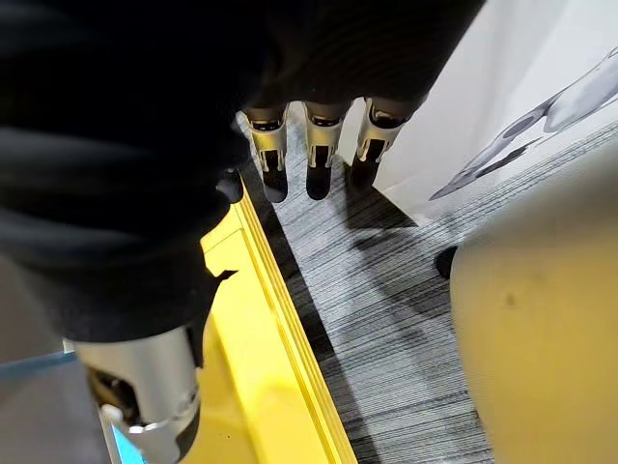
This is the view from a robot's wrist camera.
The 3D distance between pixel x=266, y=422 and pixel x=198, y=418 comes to 44.1 centimeters.
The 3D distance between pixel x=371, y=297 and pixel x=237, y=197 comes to 49.7 centimeters.
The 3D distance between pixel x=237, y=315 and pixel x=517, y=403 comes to 43.1 centimeters.
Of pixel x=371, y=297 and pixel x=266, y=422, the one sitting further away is pixel x=371, y=297.
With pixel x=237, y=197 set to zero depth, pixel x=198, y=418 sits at -5.4 centimeters.
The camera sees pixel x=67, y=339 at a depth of 6.1 centimeters.
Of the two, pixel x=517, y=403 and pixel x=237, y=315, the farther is pixel x=237, y=315.
